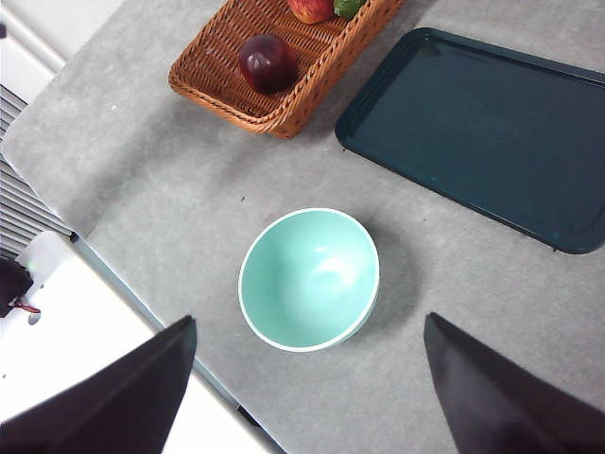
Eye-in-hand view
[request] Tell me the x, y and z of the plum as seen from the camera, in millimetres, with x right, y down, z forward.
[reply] -47, -179, 465
